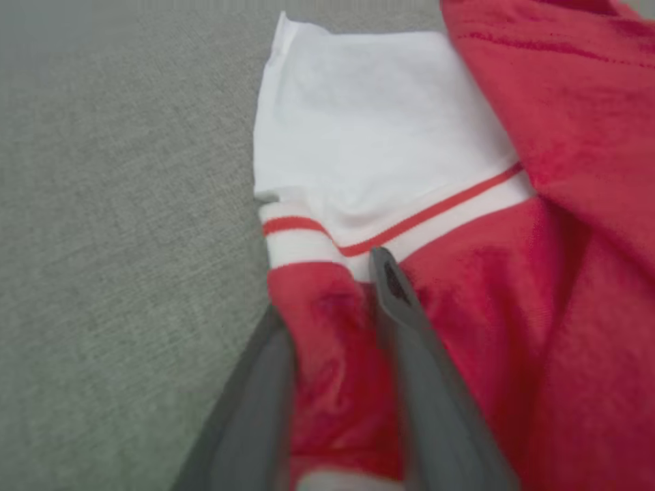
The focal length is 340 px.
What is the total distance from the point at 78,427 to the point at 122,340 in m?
0.022

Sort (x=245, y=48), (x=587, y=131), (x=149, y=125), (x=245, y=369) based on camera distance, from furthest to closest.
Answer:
(x=245, y=48)
(x=149, y=125)
(x=587, y=131)
(x=245, y=369)

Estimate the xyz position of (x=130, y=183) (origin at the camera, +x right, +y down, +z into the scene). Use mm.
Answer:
(-67, -21, 118)

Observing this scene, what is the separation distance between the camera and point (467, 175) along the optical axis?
4.24 inches

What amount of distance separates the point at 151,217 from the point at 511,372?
114mm

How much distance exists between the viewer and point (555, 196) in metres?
0.095

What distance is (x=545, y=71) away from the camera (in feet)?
0.360

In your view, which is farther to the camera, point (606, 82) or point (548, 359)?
point (606, 82)

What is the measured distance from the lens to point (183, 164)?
4.74 inches

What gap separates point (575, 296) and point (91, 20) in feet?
0.818

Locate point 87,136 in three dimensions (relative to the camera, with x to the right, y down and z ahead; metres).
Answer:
(-0.091, -0.041, 0.130)

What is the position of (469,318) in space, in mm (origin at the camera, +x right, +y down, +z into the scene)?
(36, 19, 83)

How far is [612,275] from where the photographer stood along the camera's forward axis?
7.9 cm

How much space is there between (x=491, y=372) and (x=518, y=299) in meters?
0.020

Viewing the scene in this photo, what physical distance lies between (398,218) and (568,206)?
0.164 ft

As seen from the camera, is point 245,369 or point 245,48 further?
point 245,48

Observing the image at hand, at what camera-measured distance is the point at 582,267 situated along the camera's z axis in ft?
0.276

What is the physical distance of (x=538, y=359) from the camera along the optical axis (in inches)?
3.04

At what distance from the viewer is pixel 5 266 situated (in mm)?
106

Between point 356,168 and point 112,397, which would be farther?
point 356,168

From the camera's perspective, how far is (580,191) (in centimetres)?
9.2

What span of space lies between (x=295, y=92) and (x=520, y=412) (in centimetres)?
12.4

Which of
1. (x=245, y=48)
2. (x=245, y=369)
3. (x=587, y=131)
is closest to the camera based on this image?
(x=245, y=369)
